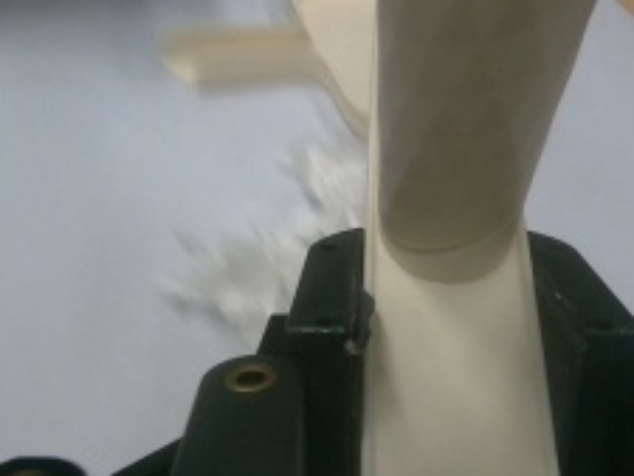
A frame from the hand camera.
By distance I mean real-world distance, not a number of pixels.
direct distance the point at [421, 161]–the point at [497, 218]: 17 millimeters
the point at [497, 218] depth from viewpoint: 87 millimeters
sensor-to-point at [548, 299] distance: 86 millimeters
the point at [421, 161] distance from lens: 77 millimeters
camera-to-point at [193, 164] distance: 303 millimeters
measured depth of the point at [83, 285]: 254 millimeters
